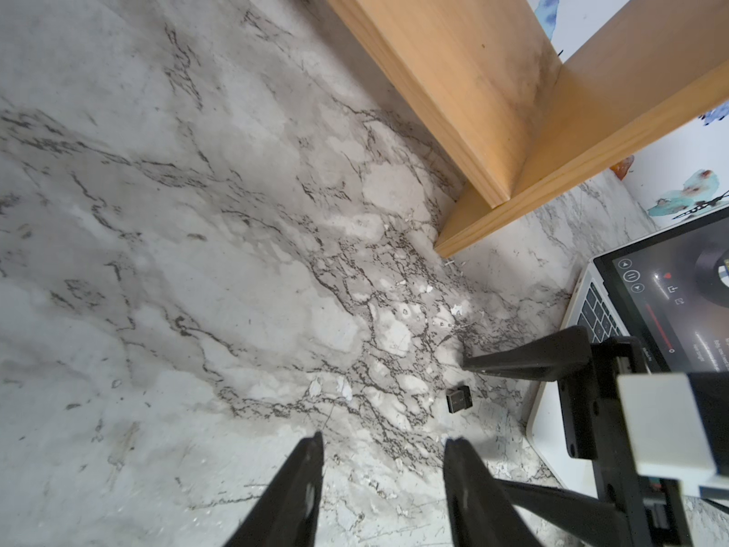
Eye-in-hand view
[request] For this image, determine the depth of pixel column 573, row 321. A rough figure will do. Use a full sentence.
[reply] The camera's distance to pixel column 573, row 321 comes out to 30 cm.
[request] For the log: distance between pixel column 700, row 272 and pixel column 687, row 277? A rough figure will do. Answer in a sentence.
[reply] Pixel column 687, row 277 lies at a distance from pixel column 700, row 272 of about 1 cm.
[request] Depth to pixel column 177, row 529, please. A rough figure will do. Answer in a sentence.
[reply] Pixel column 177, row 529 appears at a camera distance of 13 cm.
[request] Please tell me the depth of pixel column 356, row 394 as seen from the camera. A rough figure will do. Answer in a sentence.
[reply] The estimated depth of pixel column 356, row 394 from the camera is 19 cm.
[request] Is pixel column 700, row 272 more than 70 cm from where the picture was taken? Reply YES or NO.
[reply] NO
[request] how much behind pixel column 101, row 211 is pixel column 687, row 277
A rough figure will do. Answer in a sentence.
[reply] Relative to the camera, pixel column 687, row 277 is deeper than pixel column 101, row 211 by 15 cm.
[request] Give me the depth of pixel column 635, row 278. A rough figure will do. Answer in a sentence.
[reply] In this image, the depth of pixel column 635, row 278 is roughly 32 cm.
